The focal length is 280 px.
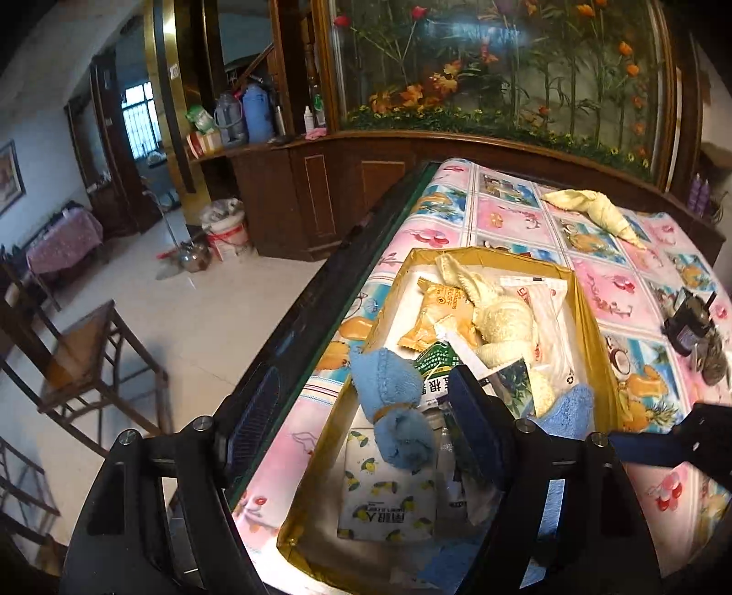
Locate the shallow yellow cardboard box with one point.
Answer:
(585, 312)

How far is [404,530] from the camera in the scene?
0.113 metres

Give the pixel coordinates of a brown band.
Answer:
(388, 408)

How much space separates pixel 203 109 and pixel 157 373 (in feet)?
5.309

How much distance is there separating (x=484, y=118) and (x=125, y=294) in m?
2.687

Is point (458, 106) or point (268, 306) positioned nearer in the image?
point (458, 106)

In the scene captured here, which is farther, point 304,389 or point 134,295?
point 134,295

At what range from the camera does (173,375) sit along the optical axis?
111.4cm

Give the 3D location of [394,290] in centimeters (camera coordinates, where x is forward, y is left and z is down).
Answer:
(25.0, -2.9, -0.8)

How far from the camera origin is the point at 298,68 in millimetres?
1135

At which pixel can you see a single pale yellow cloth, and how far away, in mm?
(589, 208), 397 mm

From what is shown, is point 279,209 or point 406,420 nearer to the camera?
point 406,420

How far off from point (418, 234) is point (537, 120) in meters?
1.216

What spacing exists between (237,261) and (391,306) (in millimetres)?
1792

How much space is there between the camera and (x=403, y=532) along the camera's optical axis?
112 mm

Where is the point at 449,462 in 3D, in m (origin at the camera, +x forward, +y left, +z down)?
(0.139, -0.051, 0.095)

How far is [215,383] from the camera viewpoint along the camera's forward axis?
1.089 m

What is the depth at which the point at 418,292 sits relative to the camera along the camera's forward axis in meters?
0.283

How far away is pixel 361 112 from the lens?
122.3 centimetres

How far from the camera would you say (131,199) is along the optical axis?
233.7 cm
